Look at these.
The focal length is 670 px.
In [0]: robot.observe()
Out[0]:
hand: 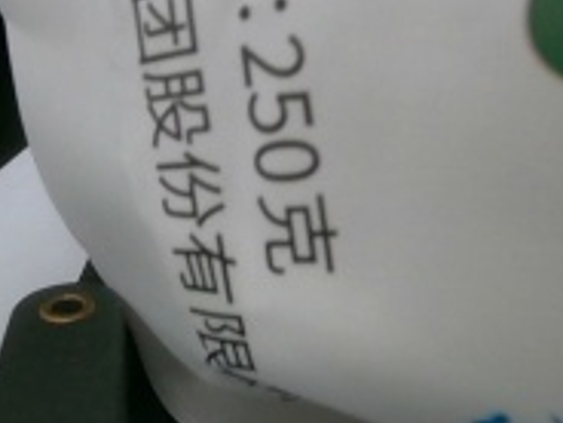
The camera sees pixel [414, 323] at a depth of 2.4 in.
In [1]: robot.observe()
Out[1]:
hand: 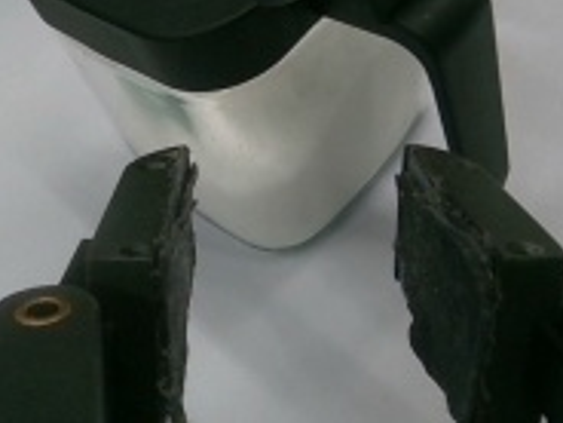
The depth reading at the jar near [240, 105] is 5.2 in.
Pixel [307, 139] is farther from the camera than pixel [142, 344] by 2.9 in.
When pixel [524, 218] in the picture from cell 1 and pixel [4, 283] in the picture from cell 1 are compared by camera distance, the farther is pixel [4, 283] in the picture from cell 1.
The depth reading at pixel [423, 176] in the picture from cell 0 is 2.2 in.
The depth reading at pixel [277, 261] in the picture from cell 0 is 2.6 in.
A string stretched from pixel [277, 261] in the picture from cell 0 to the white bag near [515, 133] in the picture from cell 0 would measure 1.0 in.
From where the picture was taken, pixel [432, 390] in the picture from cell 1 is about 5.9 in away.
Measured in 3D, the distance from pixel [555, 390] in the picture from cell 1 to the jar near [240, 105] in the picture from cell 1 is 3.1 in.
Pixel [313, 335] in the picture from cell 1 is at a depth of 6.4 in.
